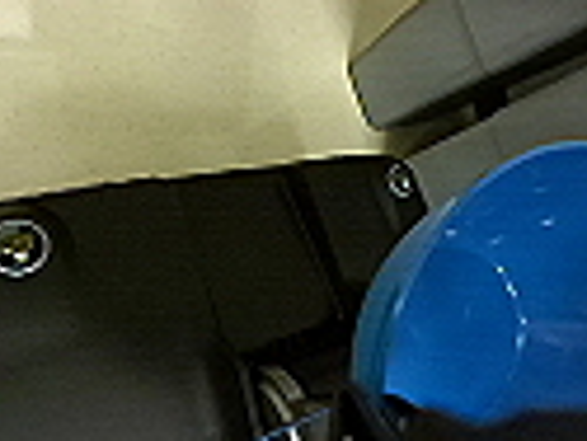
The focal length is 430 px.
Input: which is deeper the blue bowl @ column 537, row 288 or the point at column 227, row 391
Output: the point at column 227, row 391
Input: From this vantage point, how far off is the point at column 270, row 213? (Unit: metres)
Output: about 0.613 metres
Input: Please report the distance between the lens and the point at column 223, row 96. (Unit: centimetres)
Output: about 90.3 centimetres
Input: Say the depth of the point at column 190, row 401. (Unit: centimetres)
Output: about 43.8 centimetres
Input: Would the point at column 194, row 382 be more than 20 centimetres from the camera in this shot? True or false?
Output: true
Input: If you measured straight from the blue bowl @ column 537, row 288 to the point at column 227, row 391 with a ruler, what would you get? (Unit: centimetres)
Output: about 33.0 centimetres
